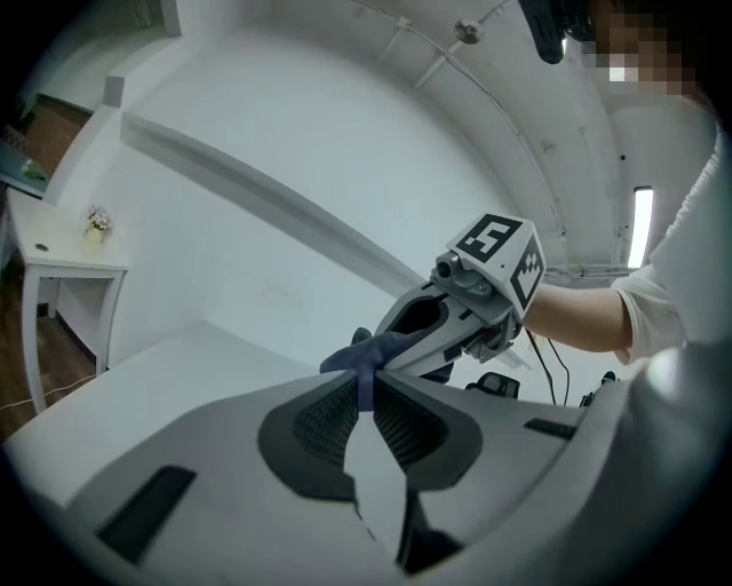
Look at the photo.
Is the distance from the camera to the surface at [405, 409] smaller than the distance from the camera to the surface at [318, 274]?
Yes.
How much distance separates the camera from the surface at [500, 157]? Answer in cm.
125.4
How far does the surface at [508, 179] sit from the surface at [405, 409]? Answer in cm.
245.5
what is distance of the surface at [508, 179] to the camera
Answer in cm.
141.4
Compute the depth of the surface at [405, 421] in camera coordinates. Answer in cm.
7.5
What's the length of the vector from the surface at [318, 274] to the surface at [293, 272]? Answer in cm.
13.2
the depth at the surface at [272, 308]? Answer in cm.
81.0
